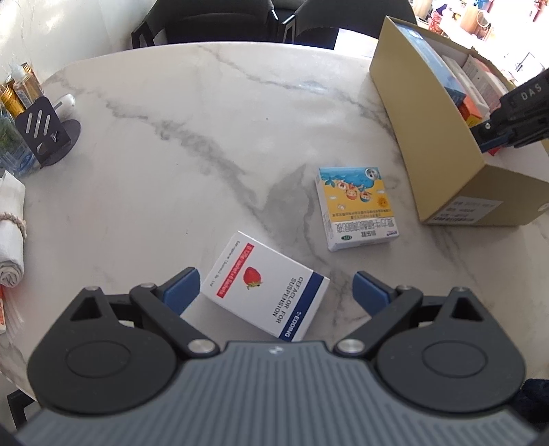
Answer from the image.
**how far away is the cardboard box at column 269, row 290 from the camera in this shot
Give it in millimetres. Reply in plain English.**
It's 183 mm away.

